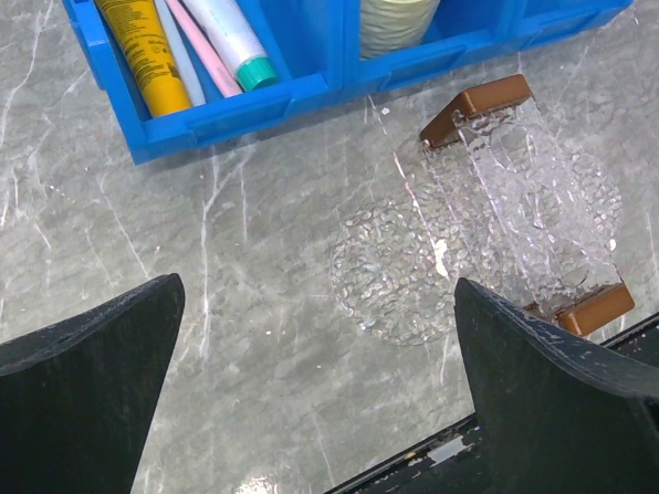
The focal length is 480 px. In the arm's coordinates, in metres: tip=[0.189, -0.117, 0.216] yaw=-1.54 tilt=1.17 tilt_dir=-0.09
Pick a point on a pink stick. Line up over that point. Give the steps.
Pink stick: at (225, 82)
Where the gripper would land: (250, 330)
Error right in the image ≈ -0.032 m
Error up in the image ≈ 0.185 m
Image right, in the arm's axes = (cos(yaw), sin(yaw)) = (cos(-1.54), sin(-1.54)) = (0.031, -1.000)
Image up, in the arm's axes = (-sin(yaw), cos(yaw)) = (1.000, 0.031)
Move = error right × image right + error up × image up = -0.032 × (0.031, -1.000) + 0.185 × (1.000, 0.031) = (0.184, 0.038) m
Target = tip + move = (0.189, -0.117) + (0.184, 0.038) = (0.373, -0.079) m
Distance to move = √(0.184² + 0.038²) = 0.188 m
Lined up already (within 0.02 m)? 0.188 ≥ 0.02, so no
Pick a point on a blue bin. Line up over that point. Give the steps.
Blue bin: at (514, 7)
Where the gripper would land: (250, 330)
Error right in the image ≈ 0.182 m
Error up in the image ≈ 0.248 m
Image right, in the arm's axes = (cos(yaw), sin(yaw)) = (cos(-1.54), sin(-1.54)) = (0.031, -1.000)
Image up, in the arm's axes = (-sin(yaw), cos(yaw)) = (1.000, 0.031)
Move = error right × image right + error up × image up = 0.182 × (0.031, -1.000) + 0.248 × (1.000, 0.031) = (0.254, -0.174) m
Target = tip + move = (0.189, -0.117) + (0.254, -0.174) = (0.443, -0.291) m
Distance to move = √(0.254² + (-0.174)²) = 0.308 m
Lined up already (within 0.02 m)? 0.308 ≥ 0.02, so no
